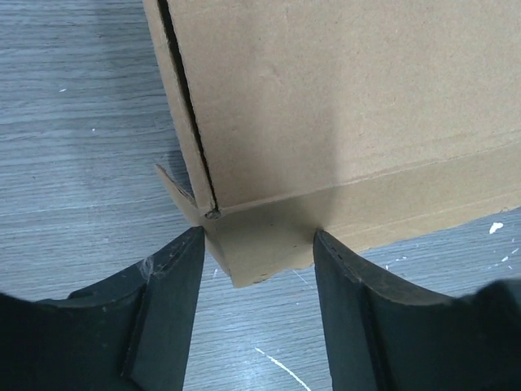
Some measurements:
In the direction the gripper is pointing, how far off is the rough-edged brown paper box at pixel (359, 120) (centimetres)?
1.2cm
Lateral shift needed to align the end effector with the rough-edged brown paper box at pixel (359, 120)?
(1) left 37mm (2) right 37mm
2
